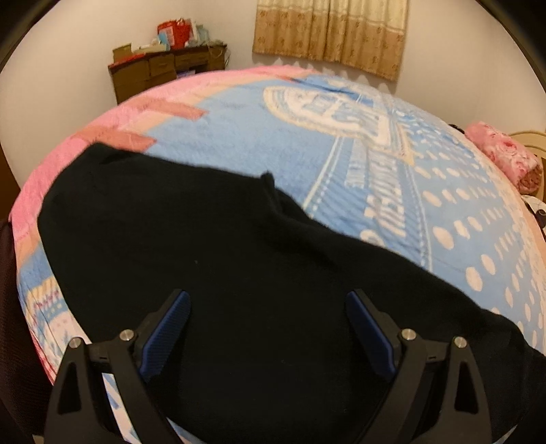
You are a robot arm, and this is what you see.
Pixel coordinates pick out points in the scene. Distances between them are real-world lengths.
dist the point at x=112, y=104 to the point at x=404, y=287: 227.6 cm
3D distance between the point at x=117, y=93 and the point at x=287, y=173: 211.6 cm
more distant: the point at x=112, y=104 or the point at x=370, y=102: the point at x=112, y=104
direct distance the point at x=301, y=411–the point at x=262, y=251: 9.5 cm
the point at x=117, y=93 depth: 121.7 cm
depth to the point at x=404, y=287: 11.0 cm
measured depth of the point at x=262, y=251: 12.9 cm
